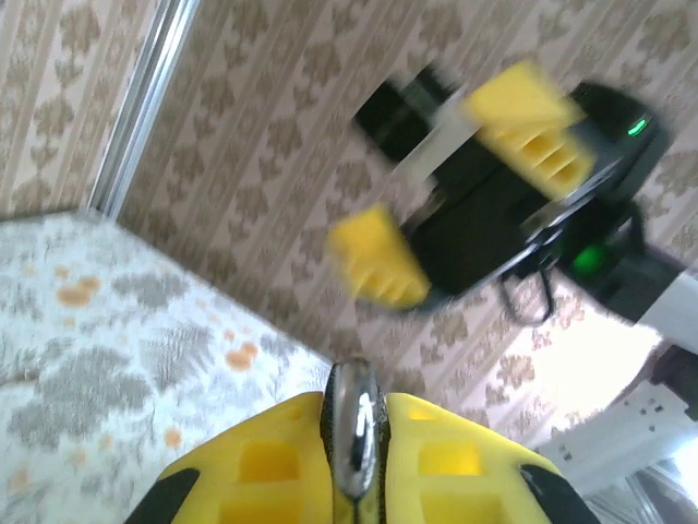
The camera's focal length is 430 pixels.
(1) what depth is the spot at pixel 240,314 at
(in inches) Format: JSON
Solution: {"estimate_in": 29.2}
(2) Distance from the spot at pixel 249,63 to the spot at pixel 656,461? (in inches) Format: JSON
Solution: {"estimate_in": 30.2}
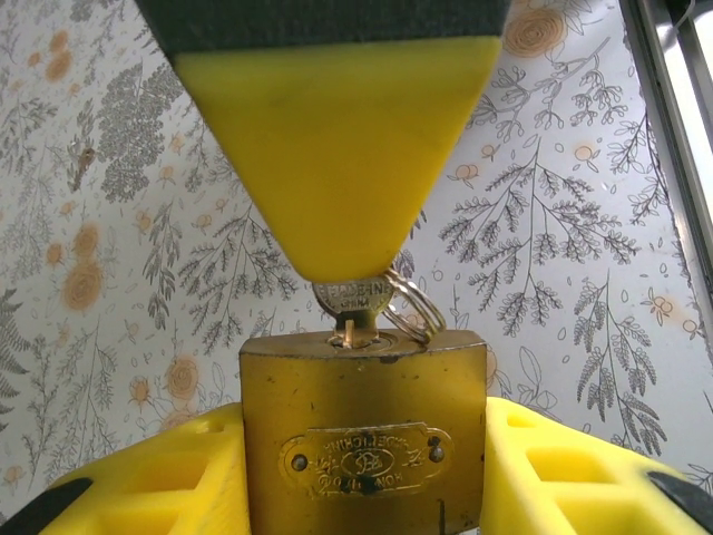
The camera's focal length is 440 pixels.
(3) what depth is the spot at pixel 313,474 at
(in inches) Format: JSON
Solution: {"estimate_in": 2.9}
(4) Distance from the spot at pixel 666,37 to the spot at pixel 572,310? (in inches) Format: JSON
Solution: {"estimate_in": 6.9}
